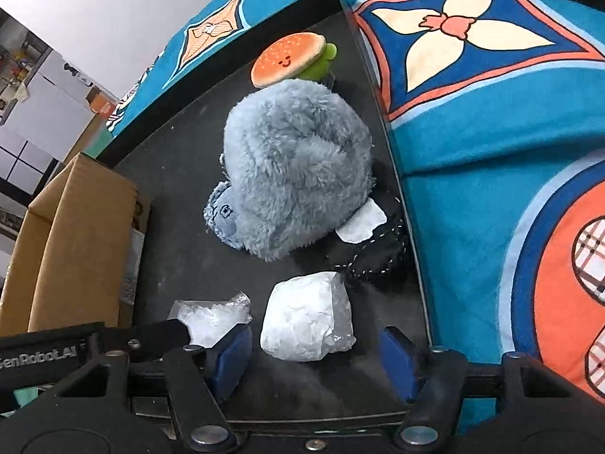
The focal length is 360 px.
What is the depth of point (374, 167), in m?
0.215
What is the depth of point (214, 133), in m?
0.330
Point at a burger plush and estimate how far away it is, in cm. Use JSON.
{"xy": [304, 54], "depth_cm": 21.4}
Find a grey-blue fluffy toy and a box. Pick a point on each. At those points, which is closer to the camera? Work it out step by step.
Grey-blue fluffy toy: at (296, 145), depth ≈ 16.2 cm
Box: at (72, 270), depth ≈ 23.8 cm
Compare the depths: 16.2 < 23.8
Closer to the camera: grey-blue fluffy toy
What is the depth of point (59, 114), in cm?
210.4
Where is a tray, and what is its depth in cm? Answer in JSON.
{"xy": [171, 147], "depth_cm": 37.6}
